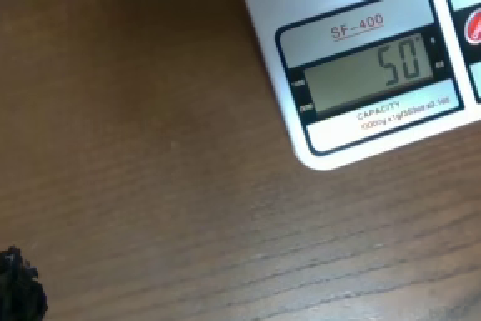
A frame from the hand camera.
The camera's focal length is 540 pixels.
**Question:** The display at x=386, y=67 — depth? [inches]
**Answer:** Maybe 8.8 inches.

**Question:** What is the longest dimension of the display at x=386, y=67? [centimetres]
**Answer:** 5.1 centimetres or so.

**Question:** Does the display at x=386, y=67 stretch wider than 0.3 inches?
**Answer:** Yes

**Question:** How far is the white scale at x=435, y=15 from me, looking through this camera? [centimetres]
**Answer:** It's 22.4 centimetres away.

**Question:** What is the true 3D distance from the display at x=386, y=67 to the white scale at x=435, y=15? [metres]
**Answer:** 0.029 metres

